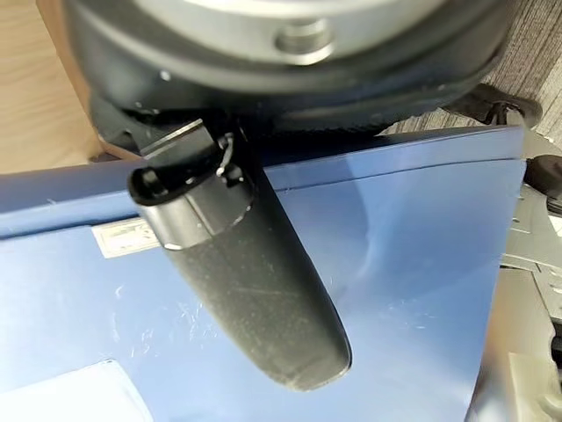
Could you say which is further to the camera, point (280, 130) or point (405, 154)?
point (405, 154)

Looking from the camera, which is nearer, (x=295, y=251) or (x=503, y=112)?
(x=295, y=251)

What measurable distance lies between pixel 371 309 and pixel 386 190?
0.069 metres

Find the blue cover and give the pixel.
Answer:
(413, 265)

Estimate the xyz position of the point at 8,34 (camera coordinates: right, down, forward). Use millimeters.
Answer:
(-378, -257, 355)

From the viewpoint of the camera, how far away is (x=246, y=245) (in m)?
0.064

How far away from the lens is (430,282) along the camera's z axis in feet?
0.481

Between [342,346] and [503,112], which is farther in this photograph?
[503,112]

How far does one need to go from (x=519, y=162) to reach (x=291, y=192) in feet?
0.367

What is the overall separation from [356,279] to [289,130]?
9.1cm

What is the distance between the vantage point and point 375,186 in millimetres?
112

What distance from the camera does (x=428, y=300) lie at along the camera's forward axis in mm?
153

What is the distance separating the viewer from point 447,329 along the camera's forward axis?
169mm

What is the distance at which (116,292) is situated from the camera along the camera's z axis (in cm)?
10.7

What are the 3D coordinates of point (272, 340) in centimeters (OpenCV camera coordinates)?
(-0.2, 3.6, 7.8)

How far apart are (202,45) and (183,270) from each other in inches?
1.90

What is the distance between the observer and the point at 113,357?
0.124 meters

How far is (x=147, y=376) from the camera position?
13.4cm
